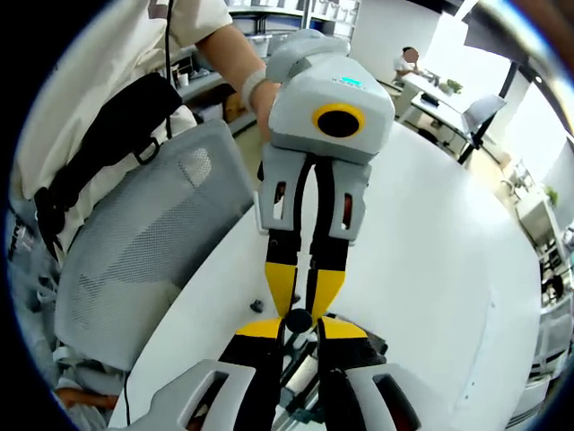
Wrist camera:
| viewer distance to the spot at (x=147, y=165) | 19.5 cm. |
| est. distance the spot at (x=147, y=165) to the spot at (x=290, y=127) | 22.5 cm. |
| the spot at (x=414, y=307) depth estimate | 25.9 cm. |
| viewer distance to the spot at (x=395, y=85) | 267.3 cm. |
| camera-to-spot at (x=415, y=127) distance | 210.7 cm. |
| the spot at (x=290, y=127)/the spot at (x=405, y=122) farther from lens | The spot at (x=405, y=122). |
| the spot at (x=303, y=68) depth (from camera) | 7.9 cm. |
